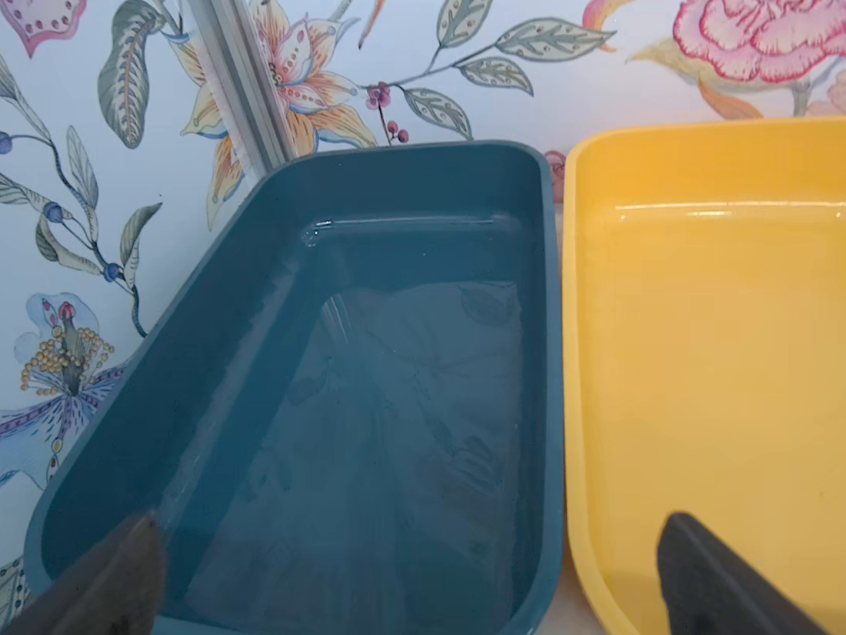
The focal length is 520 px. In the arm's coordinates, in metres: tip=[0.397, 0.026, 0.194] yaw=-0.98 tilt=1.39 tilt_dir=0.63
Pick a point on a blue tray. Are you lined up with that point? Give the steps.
Blue tray: at (359, 424)
Spot straight below the gripper: below the image
Gap right in the image ≈ -0.066 m
Gap up in the image ≈ 0.157 m
Image right, in the arm's axes = (cos(yaw), sin(yaw)) = (cos(-0.98), sin(-0.98)) = (0.557, -0.830)
Image up, in the arm's axes = (-sin(yaw), cos(yaw)) = (0.830, 0.557)
Move = gap right · image right + gap up · image up = -0.066 · (0.557, -0.830) + 0.157 · (0.830, 0.557) = (0.094, 0.142) m
Target = tip + move = (0.397, 0.026) + (0.094, 0.142) = (0.491, 0.168) m
Length of the move = √(0.094² + 0.142²) = 0.170 m
Lined up (within 0.02 m)? 0.170 ≥ 0.02, so no
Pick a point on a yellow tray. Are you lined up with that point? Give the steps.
Yellow tray: at (841, 377)
Spot straight below the gripper: below the image
Gap right in the image ≈ 0.219 m
Gap up in the image ≈ 0.148 m
Image right, in the arm's axes = (cos(yaw), sin(yaw)) = (cos(-0.98), sin(-0.98)) = (0.557, -0.830)
Image up, in the arm's axes = (-sin(yaw), cos(yaw)) = (0.830, 0.557)
Move = gap right · image right + gap up · image up = 0.219 · (0.557, -0.830) + 0.148 · (0.830, 0.557) = (0.245, -0.099) m
Target = tip + move = (0.397, 0.026) + (0.245, -0.099) = (0.642, -0.073) m
Length of the move = √(0.245² + (-0.099)²) = 0.264 m
Lined up (within 0.02 m)? 0.264 ≥ 0.02, so no
